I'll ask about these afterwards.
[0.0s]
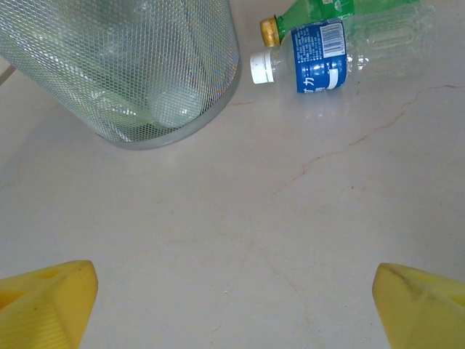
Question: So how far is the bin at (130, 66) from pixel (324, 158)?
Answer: 18.8 cm

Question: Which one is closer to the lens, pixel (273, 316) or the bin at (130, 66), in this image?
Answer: pixel (273, 316)

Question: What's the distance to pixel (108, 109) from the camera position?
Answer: 27.3 cm

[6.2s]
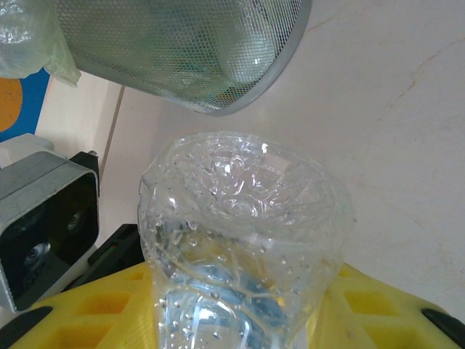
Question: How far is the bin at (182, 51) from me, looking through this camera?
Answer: 24.9 cm

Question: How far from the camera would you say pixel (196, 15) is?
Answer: 22.4 cm

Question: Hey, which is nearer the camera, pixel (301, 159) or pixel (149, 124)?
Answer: pixel (301, 159)

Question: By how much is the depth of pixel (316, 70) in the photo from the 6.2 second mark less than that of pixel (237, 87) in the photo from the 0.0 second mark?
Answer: 7.2 cm

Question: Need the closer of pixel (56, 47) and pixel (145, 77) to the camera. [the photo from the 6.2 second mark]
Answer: pixel (56, 47)

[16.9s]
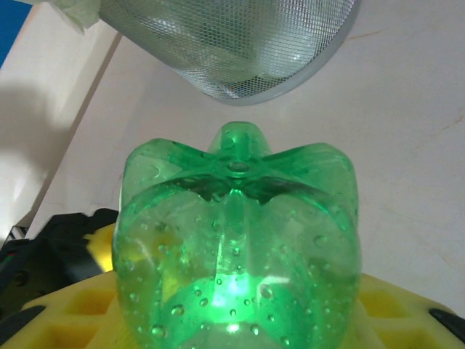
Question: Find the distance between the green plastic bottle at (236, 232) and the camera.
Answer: 5.5 cm

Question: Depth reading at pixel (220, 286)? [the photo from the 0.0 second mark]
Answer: 23.0 cm

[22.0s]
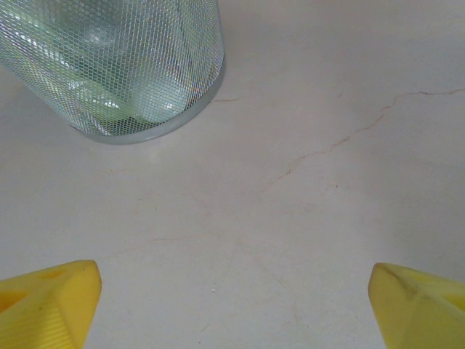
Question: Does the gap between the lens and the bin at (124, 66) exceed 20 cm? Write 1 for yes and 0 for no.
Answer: 1

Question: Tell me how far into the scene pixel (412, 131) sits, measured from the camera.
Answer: 26.3 cm

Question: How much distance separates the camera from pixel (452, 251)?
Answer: 20.9 cm

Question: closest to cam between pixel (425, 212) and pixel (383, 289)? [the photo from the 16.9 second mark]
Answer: pixel (383, 289)

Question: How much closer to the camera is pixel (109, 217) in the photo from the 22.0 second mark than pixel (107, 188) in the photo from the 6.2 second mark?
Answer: 30.2 cm

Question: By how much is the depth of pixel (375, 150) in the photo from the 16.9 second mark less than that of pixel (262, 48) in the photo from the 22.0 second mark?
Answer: 13.0 cm

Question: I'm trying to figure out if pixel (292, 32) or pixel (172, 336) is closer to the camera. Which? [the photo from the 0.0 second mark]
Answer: pixel (172, 336)

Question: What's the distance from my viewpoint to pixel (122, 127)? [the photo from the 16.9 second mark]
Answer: 44.5 cm

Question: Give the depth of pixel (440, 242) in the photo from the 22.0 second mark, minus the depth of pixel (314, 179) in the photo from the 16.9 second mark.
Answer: 14.2 cm

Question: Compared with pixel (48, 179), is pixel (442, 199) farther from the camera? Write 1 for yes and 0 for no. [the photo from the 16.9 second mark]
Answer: 0

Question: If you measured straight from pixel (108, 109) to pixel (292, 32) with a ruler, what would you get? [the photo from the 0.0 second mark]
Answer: 18.9 cm

